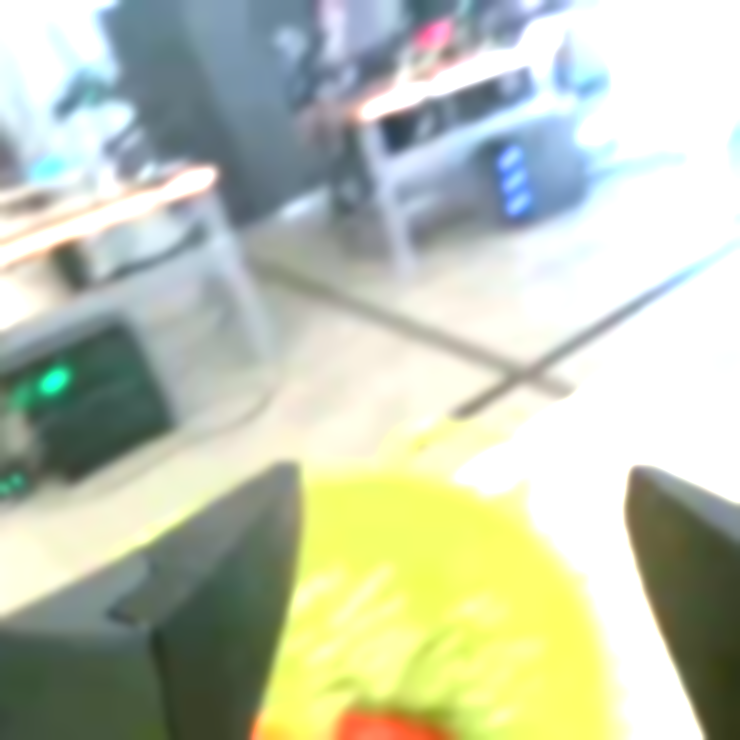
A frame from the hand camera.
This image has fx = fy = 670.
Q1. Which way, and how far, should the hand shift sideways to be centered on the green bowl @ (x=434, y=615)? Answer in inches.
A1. 0.2 in left

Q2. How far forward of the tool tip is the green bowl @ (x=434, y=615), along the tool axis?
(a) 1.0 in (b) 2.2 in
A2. b

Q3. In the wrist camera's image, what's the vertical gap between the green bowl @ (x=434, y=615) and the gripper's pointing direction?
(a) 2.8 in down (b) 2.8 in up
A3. a

